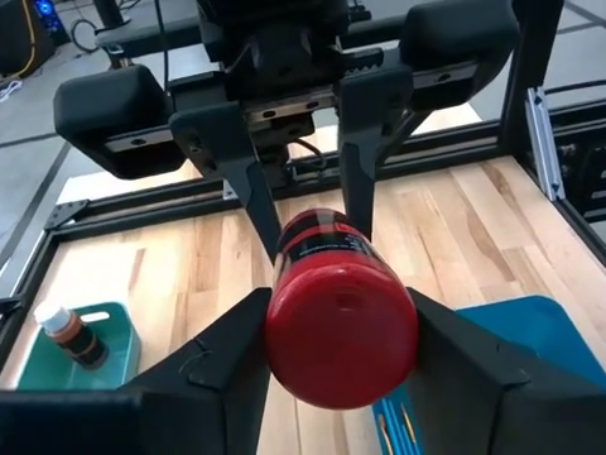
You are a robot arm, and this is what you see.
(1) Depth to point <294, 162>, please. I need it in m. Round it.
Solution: Roughly 0.65 meters.
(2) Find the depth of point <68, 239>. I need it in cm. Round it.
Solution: Point <68, 239> sits about 65 centimeters away.
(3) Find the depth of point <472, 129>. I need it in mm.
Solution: The depth is 645 millimeters.
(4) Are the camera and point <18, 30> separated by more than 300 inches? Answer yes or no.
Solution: no
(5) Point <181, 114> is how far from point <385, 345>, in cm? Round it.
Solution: About 12 centimeters, straight-line.
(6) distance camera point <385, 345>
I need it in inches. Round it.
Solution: 3 inches from the camera.
